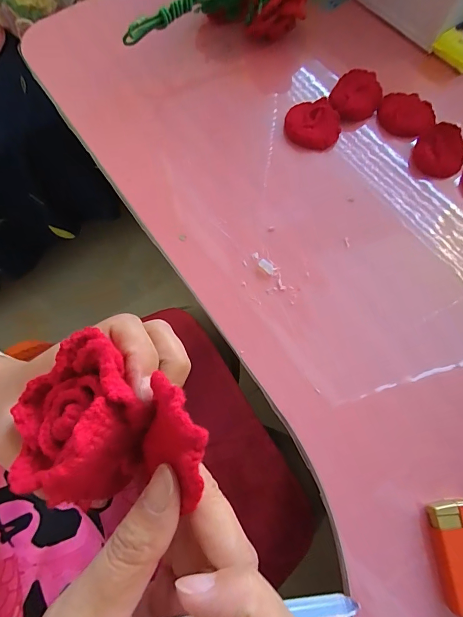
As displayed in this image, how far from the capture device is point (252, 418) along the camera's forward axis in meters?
0.511

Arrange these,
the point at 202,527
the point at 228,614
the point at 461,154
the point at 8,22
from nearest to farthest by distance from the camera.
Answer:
the point at 228,614 → the point at 202,527 → the point at 461,154 → the point at 8,22

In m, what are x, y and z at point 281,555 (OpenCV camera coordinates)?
(0.061, 0.302, 0.434)

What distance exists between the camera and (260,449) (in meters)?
0.500

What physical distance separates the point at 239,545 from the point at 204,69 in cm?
47.2

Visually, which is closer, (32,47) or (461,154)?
(461,154)

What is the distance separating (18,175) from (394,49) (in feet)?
2.605

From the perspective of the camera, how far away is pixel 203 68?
0.420m

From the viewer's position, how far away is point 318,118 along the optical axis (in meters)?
0.331

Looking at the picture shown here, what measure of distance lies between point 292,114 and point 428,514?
1.124 ft

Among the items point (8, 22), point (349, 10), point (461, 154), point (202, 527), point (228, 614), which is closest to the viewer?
point (228, 614)

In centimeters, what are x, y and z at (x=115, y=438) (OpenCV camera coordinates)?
(-4.8, 5.4, 14.7)

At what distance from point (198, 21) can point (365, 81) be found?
0.201m

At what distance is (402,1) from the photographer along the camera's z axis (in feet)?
1.180

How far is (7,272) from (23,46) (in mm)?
701

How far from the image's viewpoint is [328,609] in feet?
0.440

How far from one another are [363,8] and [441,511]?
0.485 metres

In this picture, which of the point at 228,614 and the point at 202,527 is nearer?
the point at 228,614

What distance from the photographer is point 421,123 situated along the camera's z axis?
331 millimetres

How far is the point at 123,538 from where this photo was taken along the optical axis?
0.408 ft

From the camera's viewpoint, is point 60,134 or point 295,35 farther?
point 60,134

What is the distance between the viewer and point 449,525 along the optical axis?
8.64 inches

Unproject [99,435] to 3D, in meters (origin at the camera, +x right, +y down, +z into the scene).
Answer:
(-0.051, 0.049, 0.137)
